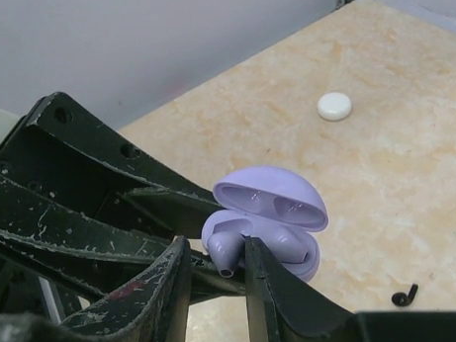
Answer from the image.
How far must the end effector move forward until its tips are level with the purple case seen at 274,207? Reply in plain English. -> In the gripper's forward direction, the gap from the tips to the purple case seen at 274,207 measures 1.3 centimetres.
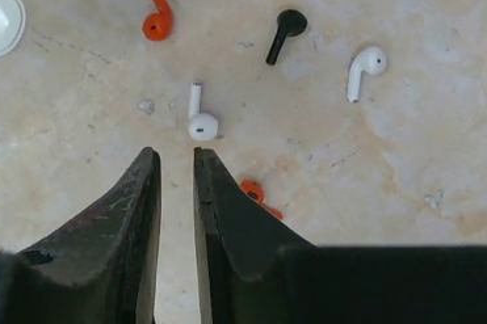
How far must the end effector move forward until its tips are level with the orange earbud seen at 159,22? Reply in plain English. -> In the gripper's forward direction, the gap from the tips to the orange earbud seen at 159,22 measures 12.6 centimetres.
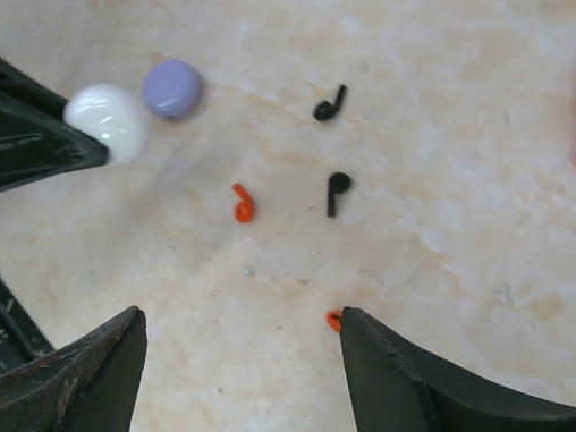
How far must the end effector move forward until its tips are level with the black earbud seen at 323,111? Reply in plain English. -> In the gripper's forward direction, the gap from the tips to the black earbud seen at 323,111 measures 21.0 centimetres.
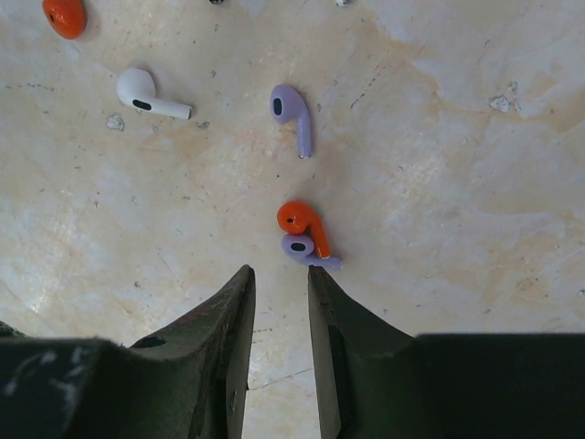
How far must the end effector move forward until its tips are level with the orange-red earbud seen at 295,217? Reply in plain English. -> In the gripper's forward direction, the gap from the tips to the orange-red earbud seen at 295,217 measures 2.7 centimetres.
